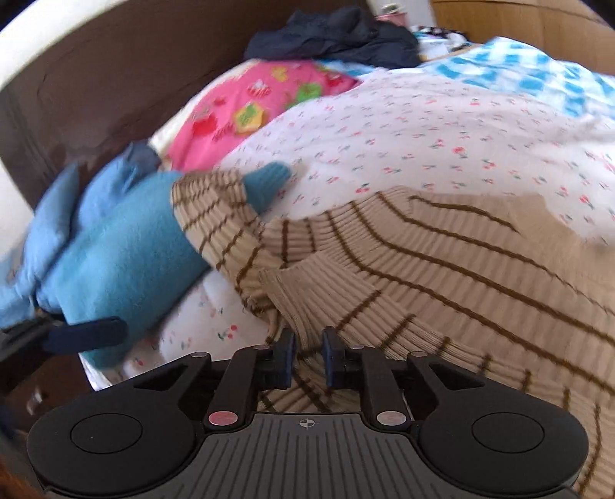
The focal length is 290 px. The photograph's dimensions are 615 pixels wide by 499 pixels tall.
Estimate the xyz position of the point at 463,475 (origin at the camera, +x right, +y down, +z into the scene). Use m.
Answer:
(0.029, 0.039, 0.036)

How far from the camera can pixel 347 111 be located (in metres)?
0.45

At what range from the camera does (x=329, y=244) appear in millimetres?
254

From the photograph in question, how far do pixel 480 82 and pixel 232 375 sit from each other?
2.195 ft

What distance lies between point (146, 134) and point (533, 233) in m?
0.88

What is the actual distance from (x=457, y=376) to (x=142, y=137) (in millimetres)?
876

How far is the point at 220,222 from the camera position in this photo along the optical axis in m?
0.25

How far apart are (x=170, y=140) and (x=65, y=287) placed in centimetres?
44.0

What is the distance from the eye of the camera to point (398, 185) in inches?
10.30

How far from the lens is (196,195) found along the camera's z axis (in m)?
0.28

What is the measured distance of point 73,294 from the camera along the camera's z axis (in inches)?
10.11

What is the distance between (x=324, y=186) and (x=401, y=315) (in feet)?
0.68

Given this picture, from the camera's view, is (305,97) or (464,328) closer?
(464,328)

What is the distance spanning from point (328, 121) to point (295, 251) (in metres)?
0.32

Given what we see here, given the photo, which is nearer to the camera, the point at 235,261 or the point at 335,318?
the point at 335,318

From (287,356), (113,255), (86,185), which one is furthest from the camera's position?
(86,185)

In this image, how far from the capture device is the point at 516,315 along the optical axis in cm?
14.7

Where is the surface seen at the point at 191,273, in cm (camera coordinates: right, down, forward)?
(-12.3, 0.8, 28.6)

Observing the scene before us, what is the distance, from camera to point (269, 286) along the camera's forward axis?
0.20 m

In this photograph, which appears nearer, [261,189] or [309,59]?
[261,189]

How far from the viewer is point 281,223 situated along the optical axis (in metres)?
0.24

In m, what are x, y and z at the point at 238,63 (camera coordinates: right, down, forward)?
(-0.216, -0.629, 0.712)

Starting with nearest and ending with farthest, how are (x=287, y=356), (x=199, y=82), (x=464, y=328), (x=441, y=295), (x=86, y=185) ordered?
(x=287, y=356)
(x=464, y=328)
(x=441, y=295)
(x=86, y=185)
(x=199, y=82)
